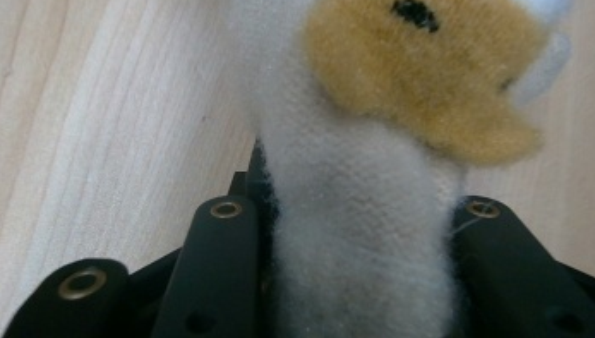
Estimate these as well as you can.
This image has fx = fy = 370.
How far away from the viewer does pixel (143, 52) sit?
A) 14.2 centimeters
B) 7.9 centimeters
A
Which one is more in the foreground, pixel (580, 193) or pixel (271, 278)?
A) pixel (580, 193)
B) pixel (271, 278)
B
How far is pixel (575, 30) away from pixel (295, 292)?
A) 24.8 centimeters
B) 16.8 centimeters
B
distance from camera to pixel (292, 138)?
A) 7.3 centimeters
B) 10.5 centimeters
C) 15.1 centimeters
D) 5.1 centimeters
A
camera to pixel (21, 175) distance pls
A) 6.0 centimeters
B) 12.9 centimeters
B
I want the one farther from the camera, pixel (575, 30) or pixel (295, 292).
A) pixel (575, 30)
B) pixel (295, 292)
A
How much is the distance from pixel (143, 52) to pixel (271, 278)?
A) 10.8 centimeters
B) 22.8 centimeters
A
